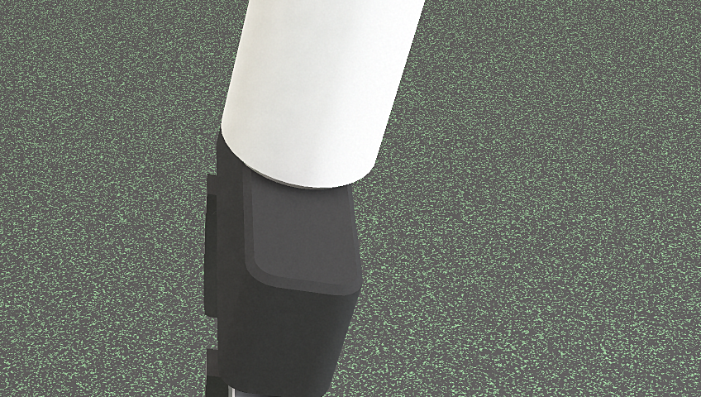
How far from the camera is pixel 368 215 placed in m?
1.528

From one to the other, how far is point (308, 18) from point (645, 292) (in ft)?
3.423

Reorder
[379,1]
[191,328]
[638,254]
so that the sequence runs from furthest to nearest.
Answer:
[638,254] → [191,328] → [379,1]

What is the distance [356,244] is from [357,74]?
0.044 metres

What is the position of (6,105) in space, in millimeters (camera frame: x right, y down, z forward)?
(-407, -110, 1826)

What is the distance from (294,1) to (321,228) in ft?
0.194

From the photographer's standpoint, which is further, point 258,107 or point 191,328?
point 191,328

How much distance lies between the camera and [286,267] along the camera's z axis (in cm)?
37.6

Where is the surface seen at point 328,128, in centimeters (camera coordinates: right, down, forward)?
(-0.6, -1.8, 38.9)

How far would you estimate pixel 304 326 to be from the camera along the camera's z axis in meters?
0.381

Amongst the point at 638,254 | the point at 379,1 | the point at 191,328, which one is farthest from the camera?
the point at 638,254

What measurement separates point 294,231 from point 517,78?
1.559 metres

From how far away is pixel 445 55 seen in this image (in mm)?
2010

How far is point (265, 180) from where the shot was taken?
1.322 ft

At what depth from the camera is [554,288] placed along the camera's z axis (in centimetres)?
137.8

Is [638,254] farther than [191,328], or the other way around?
[638,254]

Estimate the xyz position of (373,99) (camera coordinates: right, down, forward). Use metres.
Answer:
(0.006, -0.025, 0.390)

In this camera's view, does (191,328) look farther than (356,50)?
Yes

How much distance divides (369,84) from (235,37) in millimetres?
1712

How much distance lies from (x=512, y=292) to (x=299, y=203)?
38.91 inches

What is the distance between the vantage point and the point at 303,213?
39.5 centimetres

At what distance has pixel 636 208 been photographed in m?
1.544

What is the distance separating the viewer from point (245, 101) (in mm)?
395
